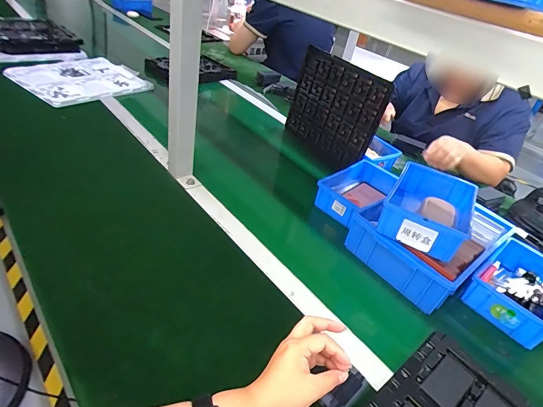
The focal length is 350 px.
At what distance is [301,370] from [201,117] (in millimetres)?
2025

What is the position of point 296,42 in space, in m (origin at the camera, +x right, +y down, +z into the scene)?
(0.121, -0.774, 1.671)

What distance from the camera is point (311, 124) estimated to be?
100.2 centimetres

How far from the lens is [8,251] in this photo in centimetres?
132.2

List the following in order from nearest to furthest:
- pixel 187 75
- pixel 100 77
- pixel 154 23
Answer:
1. pixel 187 75
2. pixel 100 77
3. pixel 154 23

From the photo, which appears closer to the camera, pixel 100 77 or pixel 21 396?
pixel 21 396

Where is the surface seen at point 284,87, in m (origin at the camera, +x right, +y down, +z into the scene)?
(0.049, -0.440, 1.315)

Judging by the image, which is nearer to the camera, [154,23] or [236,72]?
[236,72]

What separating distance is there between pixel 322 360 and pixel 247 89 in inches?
45.32

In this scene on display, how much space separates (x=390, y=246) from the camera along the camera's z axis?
0.597 meters

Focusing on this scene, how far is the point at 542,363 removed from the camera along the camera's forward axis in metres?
0.555

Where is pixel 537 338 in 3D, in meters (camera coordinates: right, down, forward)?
(0.418, 0.211, 0.554)

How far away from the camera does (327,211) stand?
2.481 ft

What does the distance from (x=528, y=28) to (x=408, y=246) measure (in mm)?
364

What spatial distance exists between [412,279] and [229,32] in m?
1.906

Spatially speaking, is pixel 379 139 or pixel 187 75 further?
pixel 379 139

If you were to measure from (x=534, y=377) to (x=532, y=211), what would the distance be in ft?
1.414

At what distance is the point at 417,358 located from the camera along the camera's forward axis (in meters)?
0.497

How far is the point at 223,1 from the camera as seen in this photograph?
2.237m

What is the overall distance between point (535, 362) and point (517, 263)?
210 millimetres

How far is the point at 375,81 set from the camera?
0.817 meters

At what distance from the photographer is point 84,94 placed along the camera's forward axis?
99.5 centimetres

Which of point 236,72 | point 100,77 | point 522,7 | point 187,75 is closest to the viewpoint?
point 522,7
